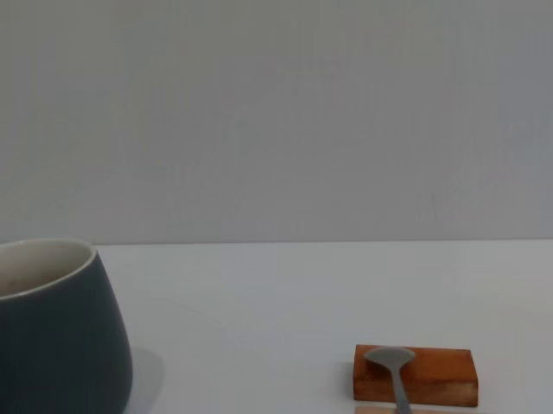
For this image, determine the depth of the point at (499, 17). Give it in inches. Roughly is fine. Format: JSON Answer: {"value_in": 16}
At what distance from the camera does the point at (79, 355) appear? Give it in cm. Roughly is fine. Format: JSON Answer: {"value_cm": 23}
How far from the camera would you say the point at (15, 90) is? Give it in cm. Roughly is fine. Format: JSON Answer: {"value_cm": 47}
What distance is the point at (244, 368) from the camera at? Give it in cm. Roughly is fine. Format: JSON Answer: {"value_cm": 30}
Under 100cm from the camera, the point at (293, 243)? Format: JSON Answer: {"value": true}
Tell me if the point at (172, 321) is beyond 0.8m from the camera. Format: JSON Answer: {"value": false}
